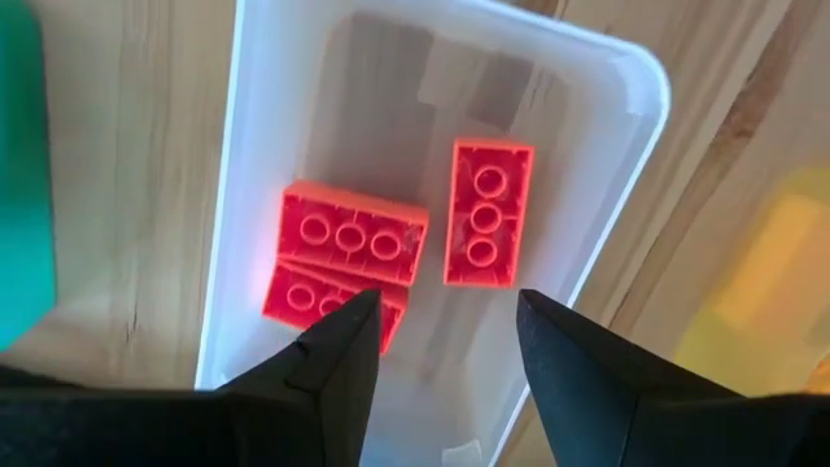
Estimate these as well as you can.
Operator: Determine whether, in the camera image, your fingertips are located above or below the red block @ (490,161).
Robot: Below.
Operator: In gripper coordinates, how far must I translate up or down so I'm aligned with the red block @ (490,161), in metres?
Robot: 0.026 metres up.
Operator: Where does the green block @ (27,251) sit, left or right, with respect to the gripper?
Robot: Left.
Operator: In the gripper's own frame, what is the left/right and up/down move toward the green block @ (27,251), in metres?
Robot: 0.204 metres left, 0.021 metres down.
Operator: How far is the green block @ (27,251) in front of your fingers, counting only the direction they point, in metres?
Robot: 0.094 metres.
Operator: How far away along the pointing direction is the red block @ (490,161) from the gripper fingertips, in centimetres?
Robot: 7.5 centimetres.
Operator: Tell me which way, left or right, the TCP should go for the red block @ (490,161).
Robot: Right.
